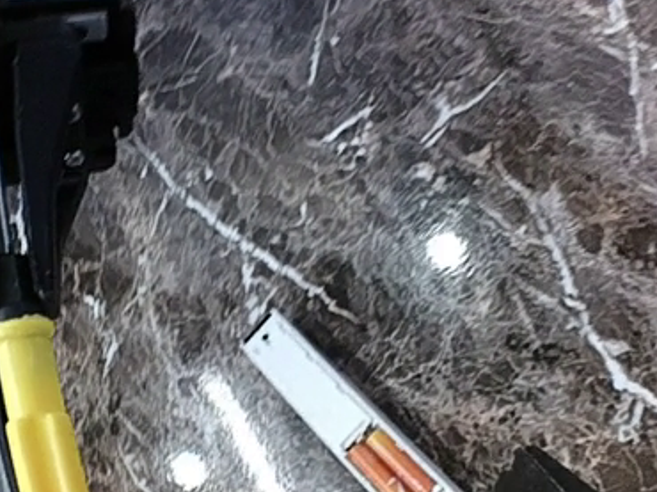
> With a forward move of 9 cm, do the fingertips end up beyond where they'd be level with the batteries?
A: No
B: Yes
A
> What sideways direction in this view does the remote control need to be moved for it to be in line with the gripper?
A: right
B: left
B
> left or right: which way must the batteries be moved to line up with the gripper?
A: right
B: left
B
